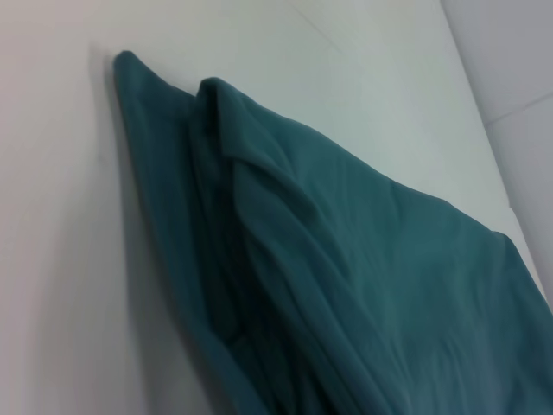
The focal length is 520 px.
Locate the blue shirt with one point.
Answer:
(346, 286)

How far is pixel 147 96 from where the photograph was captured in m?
0.25

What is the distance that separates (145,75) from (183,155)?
4.2cm

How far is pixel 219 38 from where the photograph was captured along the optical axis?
1.087 ft

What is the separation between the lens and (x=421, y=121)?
2.132 feet

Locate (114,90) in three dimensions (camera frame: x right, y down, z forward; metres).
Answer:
(-0.070, -0.054, 0.238)

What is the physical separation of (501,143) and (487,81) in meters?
0.13

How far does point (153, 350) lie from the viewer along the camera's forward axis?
0.20m

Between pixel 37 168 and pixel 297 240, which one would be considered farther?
pixel 297 240

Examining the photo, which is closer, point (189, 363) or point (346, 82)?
point (189, 363)

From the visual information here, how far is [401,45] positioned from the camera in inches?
28.13

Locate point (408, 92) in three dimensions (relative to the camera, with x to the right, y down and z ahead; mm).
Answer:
(170, -148, 656)

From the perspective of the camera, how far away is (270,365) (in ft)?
0.74

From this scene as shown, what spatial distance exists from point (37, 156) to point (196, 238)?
0.247 ft

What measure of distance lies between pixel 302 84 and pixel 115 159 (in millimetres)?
220

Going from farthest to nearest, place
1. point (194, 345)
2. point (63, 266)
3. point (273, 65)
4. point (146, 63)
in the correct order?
point (273, 65) → point (146, 63) → point (194, 345) → point (63, 266)

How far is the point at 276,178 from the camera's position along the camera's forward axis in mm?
245

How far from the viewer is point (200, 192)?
248 millimetres
